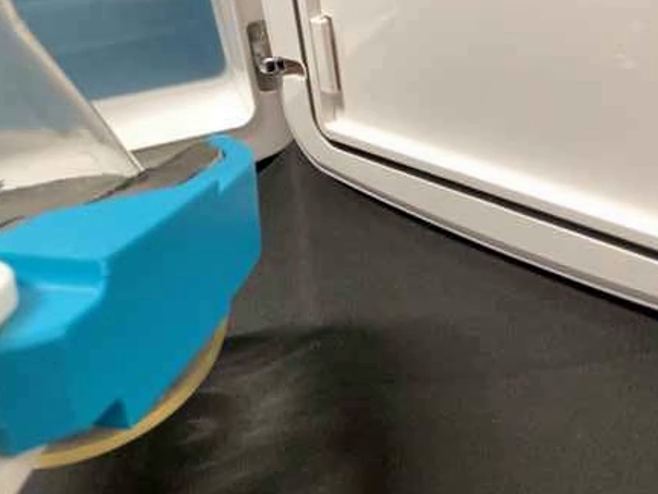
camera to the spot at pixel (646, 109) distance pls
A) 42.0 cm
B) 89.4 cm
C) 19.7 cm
C) 19.7 cm
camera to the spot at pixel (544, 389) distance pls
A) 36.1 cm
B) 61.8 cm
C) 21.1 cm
C) 21.1 cm
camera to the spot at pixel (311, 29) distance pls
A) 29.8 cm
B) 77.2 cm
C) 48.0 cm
A) 29.8 cm
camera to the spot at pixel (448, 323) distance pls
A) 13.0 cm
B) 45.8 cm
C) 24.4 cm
C) 24.4 cm
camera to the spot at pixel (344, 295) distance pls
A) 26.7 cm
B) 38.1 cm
A) 26.7 cm
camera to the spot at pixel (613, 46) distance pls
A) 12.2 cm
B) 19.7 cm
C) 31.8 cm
B) 19.7 cm
